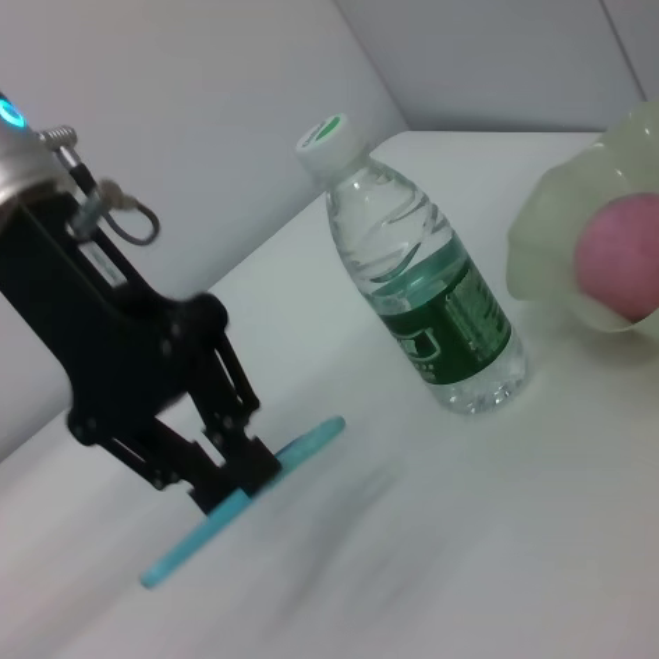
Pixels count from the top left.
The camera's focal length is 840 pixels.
Input: Not the length, the width: how wide is the bottle at (427,304)? A rough figure will do.
Output: 58 millimeters
Input: Camera-to-bottle at (427,304) range? A rough figure will do.
Output: 431 millimeters
Input: How long is the bottle at (427,304) in actual size? A rough figure will do.
Output: 179 millimeters
